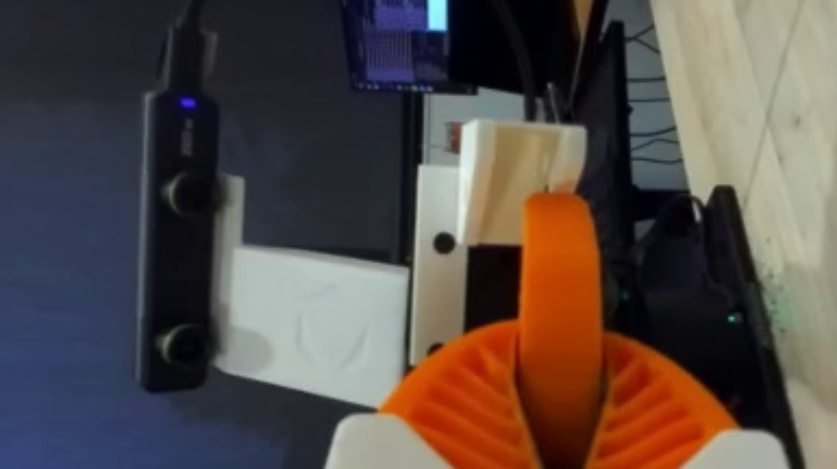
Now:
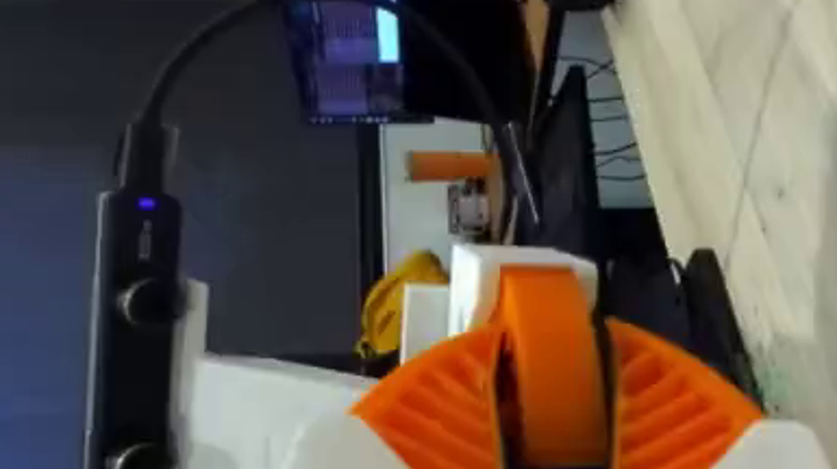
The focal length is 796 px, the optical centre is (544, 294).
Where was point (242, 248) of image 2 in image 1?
[286, 211]
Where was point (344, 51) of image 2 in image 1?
[393, 18]
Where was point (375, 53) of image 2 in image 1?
[423, 22]
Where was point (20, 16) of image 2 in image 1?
out of view
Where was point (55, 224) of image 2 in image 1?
[109, 179]
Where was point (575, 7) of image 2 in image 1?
out of view
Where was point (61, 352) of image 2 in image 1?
[110, 301]
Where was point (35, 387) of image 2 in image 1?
[84, 333]
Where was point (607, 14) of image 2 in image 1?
out of view
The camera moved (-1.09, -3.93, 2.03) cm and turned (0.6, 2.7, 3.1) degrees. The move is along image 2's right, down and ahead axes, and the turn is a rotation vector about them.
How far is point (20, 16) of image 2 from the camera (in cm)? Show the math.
In image 1: out of view, so can't triangulate
Estimated depth: about 217.1 cm
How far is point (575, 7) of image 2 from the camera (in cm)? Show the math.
In image 1: out of view, so can't triangulate
Estimated depth: about 65.0 cm
